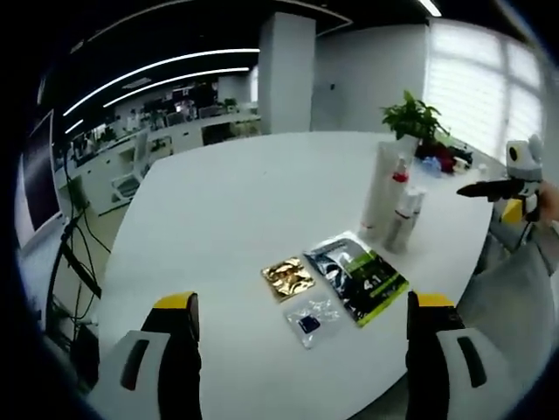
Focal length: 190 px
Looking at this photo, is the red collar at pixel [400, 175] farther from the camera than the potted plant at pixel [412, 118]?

no

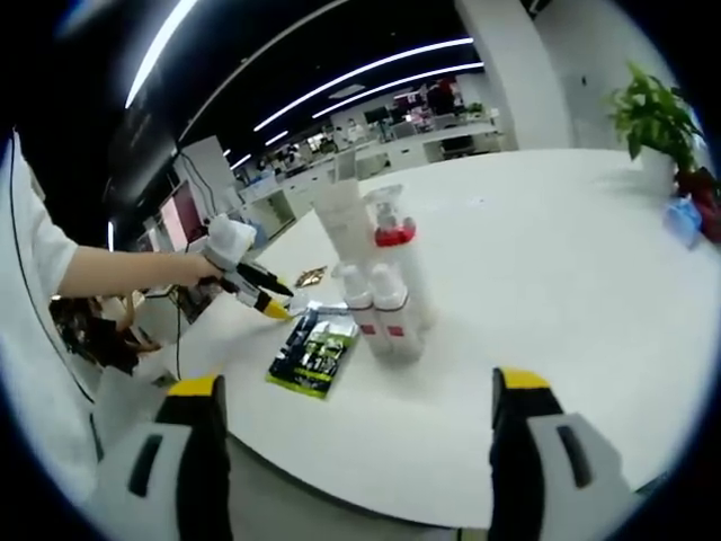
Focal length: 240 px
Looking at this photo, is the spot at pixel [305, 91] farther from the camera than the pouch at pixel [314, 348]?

yes

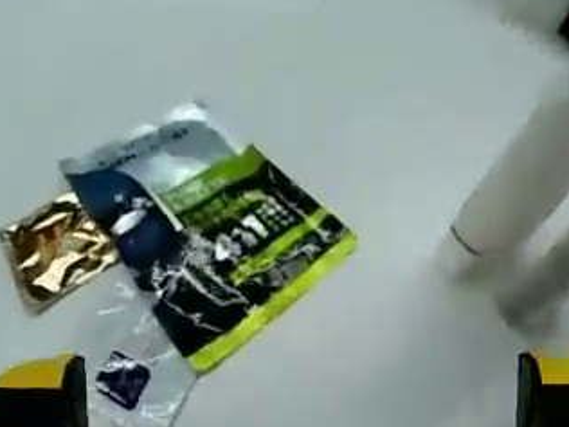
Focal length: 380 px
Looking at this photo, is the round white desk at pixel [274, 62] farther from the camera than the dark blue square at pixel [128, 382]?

yes

